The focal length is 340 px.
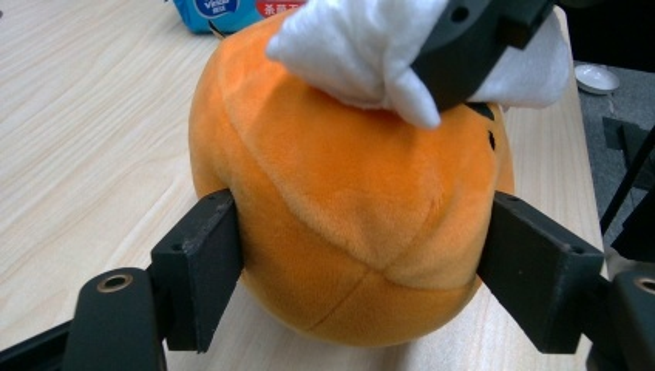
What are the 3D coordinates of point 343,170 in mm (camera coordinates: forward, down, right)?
(68, -3, 3)

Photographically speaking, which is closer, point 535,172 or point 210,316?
point 210,316

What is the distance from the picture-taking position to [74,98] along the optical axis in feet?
0.775

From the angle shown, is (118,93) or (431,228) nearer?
(431,228)

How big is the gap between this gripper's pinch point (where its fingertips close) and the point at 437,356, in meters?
0.075

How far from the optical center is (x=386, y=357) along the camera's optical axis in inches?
5.36

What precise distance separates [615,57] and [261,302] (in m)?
1.553

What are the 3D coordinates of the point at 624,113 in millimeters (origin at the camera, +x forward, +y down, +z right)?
(1190, -258, 1063)

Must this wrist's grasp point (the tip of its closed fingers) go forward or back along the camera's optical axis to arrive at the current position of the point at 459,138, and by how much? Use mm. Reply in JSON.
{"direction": "back", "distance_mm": 31}

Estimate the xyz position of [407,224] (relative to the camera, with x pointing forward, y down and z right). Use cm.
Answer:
(7.3, 0.9, 1.7)

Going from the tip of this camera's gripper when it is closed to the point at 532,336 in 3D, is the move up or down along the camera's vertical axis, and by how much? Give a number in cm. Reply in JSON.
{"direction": "down", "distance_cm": 2.6}

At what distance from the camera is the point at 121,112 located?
0.228 metres

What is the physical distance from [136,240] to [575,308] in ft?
0.581

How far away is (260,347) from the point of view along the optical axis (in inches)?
5.43

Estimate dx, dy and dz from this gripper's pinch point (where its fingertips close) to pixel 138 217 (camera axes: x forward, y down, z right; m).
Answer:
(0.063, 0.009, -0.109)

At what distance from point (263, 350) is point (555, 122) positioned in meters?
0.231

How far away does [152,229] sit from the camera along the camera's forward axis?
17.1cm

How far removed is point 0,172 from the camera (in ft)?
0.635

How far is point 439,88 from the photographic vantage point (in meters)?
0.061

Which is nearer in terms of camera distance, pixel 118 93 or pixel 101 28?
pixel 118 93

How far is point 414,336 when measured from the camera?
3.37 inches

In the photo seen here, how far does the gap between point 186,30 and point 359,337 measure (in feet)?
1.013

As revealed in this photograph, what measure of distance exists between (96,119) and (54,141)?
2.7cm

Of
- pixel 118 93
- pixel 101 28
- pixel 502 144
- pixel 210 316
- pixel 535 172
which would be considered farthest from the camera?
pixel 101 28

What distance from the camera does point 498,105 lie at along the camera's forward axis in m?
0.093

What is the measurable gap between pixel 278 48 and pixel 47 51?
314 millimetres

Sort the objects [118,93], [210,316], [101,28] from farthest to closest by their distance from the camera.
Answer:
[101,28], [118,93], [210,316]
